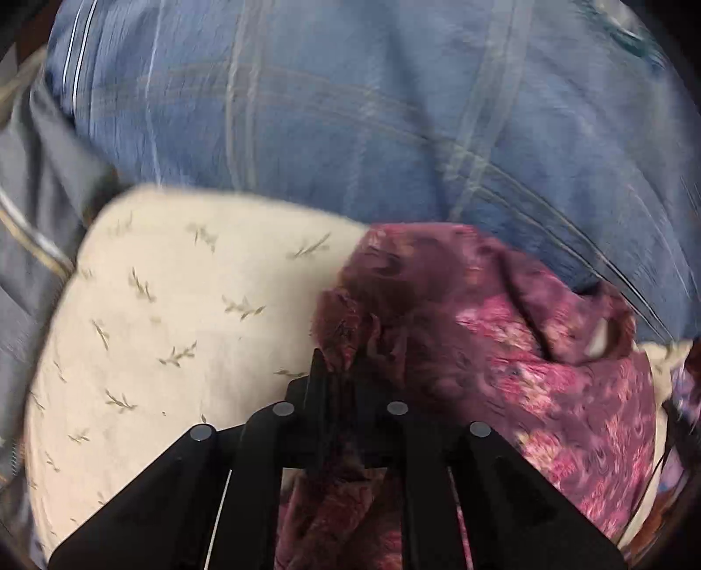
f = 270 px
If I'm looking through this camera, how far away is the blue plaid blanket at (351, 110)?
That's 12.1 cm.
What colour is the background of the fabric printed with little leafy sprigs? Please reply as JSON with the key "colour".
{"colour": "cream"}
What is the depth value of point (302, 501)?
Estimated at 8.8 cm.
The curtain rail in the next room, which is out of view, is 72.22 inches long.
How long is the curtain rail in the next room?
72.22 inches
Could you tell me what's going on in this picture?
A dark two-fingered gripper reaches in from the bottom and appears to be pinching a piece of flowered fabric. The fabric lies partly over a padded-looking surface with a small sprig print. Other pieces of cloth surround it, including a large one with lines of stitching across the top.
